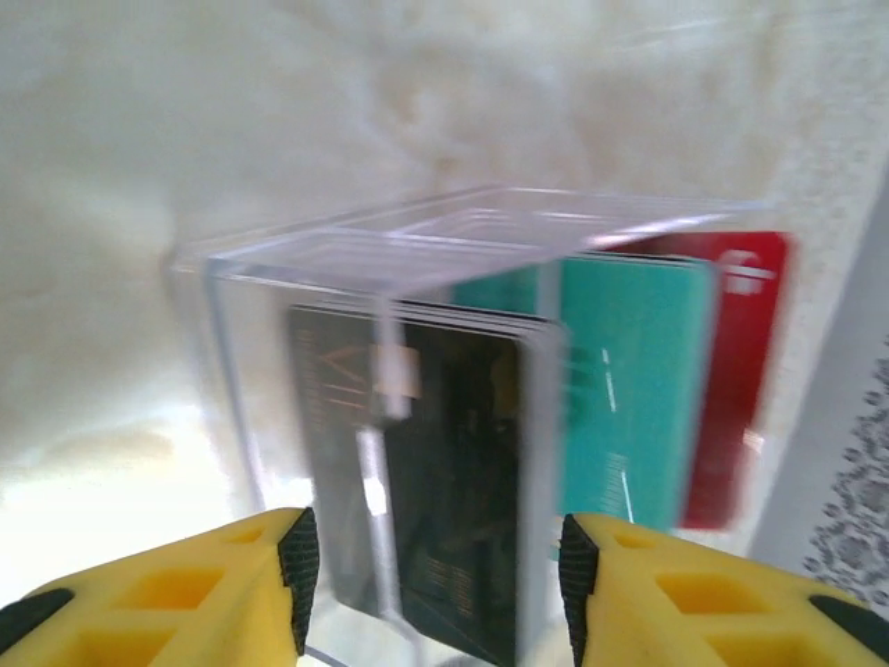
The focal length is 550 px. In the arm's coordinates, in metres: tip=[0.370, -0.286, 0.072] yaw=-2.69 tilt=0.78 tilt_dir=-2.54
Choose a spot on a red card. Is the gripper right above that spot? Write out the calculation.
Red card: pixel (752, 257)
Spot straight below the gripper: (277, 424)
Gap right in the image ≈ 0.085 m
Gap up in the image ≈ 0.039 m
Image right, in the arm's axes = (cos(yaw), sin(yaw)) = (cos(-2.69), sin(-2.69)) = (-0.900, -0.436)
Image up, in the arm's axes = (-sin(yaw), cos(yaw)) = (0.436, -0.900)
Move = gap right · image right + gap up · image up = 0.085 · (-0.900, -0.436) + 0.039 · (0.436, -0.900) = (-0.059, -0.072) m
New position = tip + move = (0.370, -0.286) + (-0.059, -0.072) = (0.311, -0.358) m
Distance to move = √((-0.059)² + (-0.072)²) = 0.093 m
Lined up (within 0.02 m)? 0.093 ≥ 0.02, so no
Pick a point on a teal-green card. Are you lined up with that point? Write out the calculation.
Teal-green card: pixel (636, 313)
Spot straight below the gripper: (277, 424)
Gap right in the image ≈ 0.052 m
Gap up in the image ≈ 0.030 m
Image right, in the arm's axes = (cos(yaw), sin(yaw)) = (cos(-2.69), sin(-2.69)) = (-0.900, -0.436)
Image up, in the arm's axes = (-sin(yaw), cos(yaw)) = (0.436, -0.900)
Move = gap right · image right + gap up · image up = 0.052 · (-0.900, -0.436) + 0.030 · (0.436, -0.900) = (-0.034, -0.050) m
New position = tip + move = (0.370, -0.286) + (-0.034, -0.050) = (0.336, -0.336) m
Distance to move = √((-0.034)² + (-0.050)²) = 0.060 m
Lined up (within 0.02 m)? 0.060 ≥ 0.02, so no
